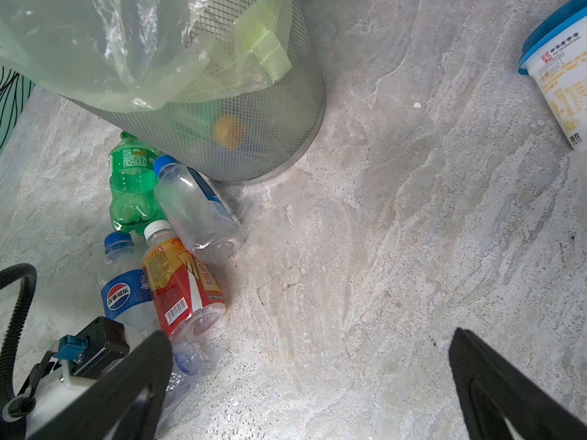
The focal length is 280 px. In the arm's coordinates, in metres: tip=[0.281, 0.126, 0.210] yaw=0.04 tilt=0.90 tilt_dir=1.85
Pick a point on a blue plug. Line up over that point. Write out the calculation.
Blue plug: pixel (70, 348)
Where the gripper would land: (367, 324)
Offset right in the picture ≈ -0.226 m
Offset up in the picture ≈ -0.013 m
Picture right, in the arm's axes = (cos(yaw), sin(yaw)) = (cos(0.04), sin(0.04)) = (0.999, 0.040)
Picture up, in the arm's axes = (-sin(yaw), cos(yaw)) = (-0.040, 0.999)
Move = offset right × picture right + offset up × picture up = -0.226 × (0.999, 0.040) + (-0.013) × (-0.040, 0.999) = (-0.225, -0.022) m
Goal = tip + move = (0.281, 0.126) + (-0.225, -0.022) = (0.056, 0.104) m
Distance to move = √((-0.225)² + (-0.022)²) = 0.226 m
Lined up to begin with (within 0.02 m)? 0.226 ≥ 0.02, so no
